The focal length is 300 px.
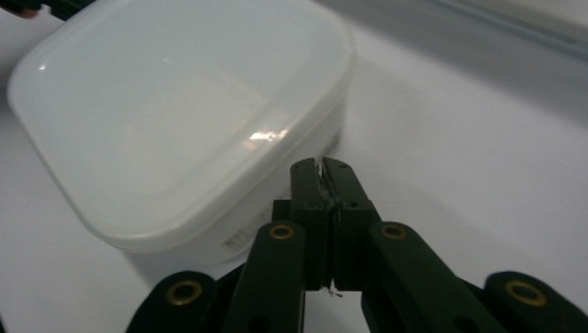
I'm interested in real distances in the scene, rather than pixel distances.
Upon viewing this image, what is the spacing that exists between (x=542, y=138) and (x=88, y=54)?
0.22m

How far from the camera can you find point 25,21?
0.856ft

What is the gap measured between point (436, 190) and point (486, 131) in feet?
0.14

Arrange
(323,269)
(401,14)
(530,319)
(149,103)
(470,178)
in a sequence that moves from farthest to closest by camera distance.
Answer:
(401,14), (470,178), (149,103), (323,269), (530,319)

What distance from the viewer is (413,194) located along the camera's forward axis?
0.15 meters

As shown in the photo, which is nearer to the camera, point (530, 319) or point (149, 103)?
point (530, 319)

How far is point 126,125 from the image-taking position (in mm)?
110

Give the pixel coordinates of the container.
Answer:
(180, 118)

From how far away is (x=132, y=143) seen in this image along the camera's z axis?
10.6 centimetres

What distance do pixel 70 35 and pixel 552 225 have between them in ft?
0.76

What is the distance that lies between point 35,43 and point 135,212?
251 millimetres

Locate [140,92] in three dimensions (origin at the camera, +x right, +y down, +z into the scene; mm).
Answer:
(-59, -29, 116)

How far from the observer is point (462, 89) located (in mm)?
169

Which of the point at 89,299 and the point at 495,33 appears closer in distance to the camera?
the point at 89,299

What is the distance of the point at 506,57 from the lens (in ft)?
0.57

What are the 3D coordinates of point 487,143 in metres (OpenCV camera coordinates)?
(0.099, -0.012, 0.153)

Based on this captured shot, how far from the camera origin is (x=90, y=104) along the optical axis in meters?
0.12

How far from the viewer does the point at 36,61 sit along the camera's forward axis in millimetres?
129
